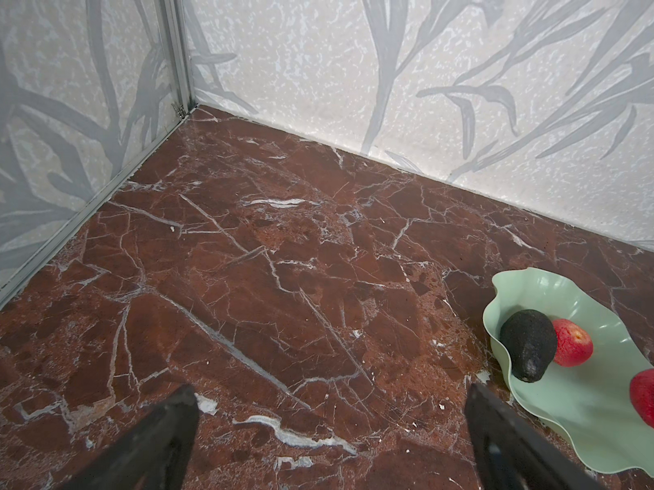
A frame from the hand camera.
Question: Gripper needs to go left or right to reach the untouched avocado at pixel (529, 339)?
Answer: right

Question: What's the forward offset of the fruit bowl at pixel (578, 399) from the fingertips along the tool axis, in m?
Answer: 0.174m

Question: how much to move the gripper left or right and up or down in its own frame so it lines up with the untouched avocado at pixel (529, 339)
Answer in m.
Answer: right: 0.251m, down: 0.165m

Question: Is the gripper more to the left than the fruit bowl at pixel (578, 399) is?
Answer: yes

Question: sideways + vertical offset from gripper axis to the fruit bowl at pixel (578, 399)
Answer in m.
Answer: right: 0.332m, down: 0.247m

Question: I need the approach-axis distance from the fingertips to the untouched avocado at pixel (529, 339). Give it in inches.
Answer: 7.6in

